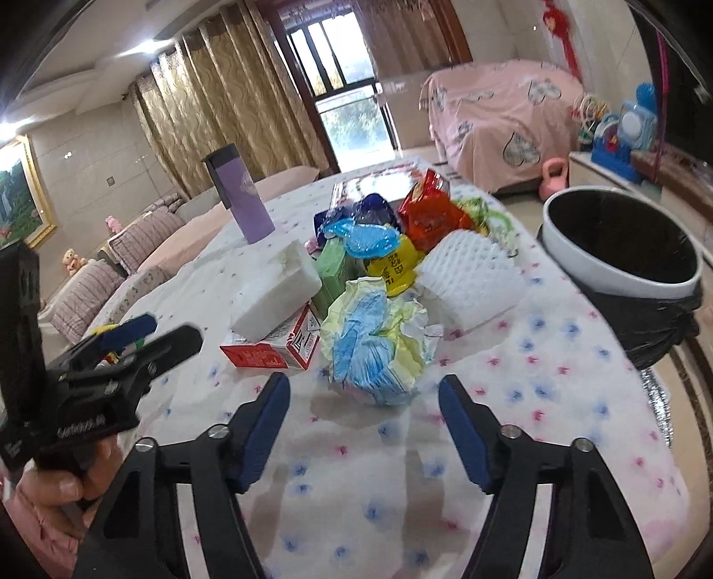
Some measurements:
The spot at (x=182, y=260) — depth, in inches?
approx. 58.0 inches
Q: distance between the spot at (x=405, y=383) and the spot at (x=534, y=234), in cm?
approx. 121.6 centimetres
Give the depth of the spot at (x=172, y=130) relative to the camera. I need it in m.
approx. 1.756 metres
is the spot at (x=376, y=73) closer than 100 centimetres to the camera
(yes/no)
no
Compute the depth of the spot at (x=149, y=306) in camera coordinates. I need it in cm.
approx. 46.7 centimetres
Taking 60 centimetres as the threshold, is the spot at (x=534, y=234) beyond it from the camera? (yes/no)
yes
